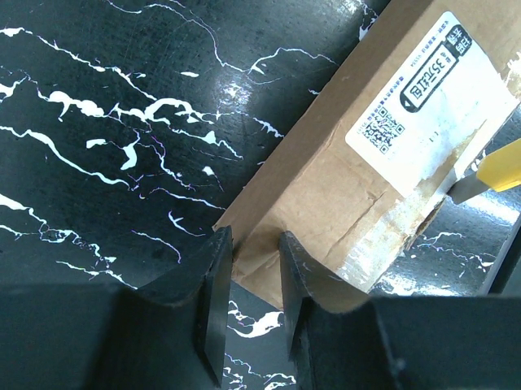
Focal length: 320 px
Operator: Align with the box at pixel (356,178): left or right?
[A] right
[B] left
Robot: A
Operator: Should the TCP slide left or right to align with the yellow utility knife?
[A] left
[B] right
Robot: B
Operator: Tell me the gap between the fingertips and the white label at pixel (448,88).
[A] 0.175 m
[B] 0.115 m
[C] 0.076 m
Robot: B
